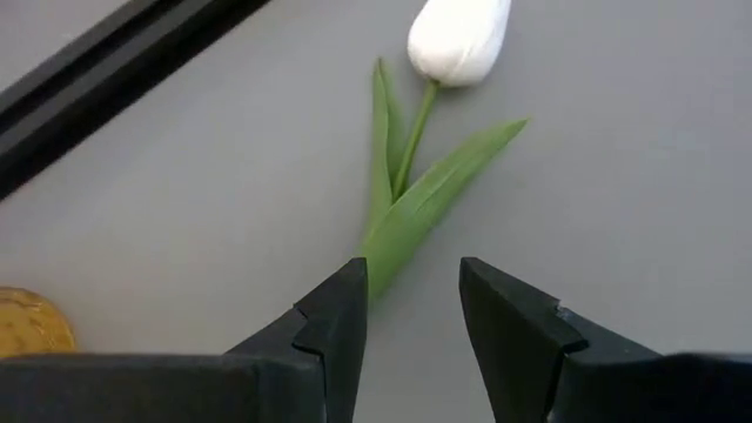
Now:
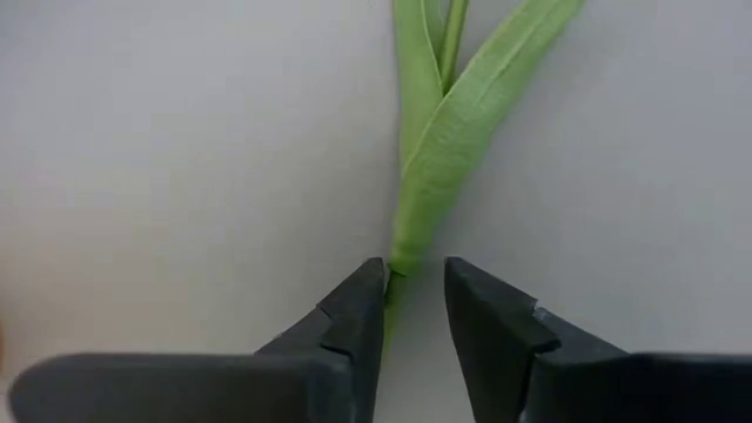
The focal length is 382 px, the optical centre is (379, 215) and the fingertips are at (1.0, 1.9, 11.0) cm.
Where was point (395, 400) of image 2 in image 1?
out of view
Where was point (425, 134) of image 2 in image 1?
[379, 225]
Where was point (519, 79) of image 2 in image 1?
[448, 196]
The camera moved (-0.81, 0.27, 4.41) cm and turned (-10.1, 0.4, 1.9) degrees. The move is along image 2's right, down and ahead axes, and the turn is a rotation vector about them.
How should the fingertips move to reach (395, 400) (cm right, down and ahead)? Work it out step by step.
Same point in image 1: out of view, so can't triangulate
Estimated depth ~ 11.4 cm
Right of the camera = (x - centre x) * depth / focal length = (395 - 379) * 11.4 / 382 = 0.5 cm
Down from the camera = (y - centre y) * depth / focal length = (400 - 215) * 11.4 / 382 = 5.5 cm
Offset = (right, down, depth) - fingertips = (0.5, 5.5, 11.4) - (1.0, 1.9, 11.0) = (-0.5, 3.6, 0.4) cm
Between the fingers? no
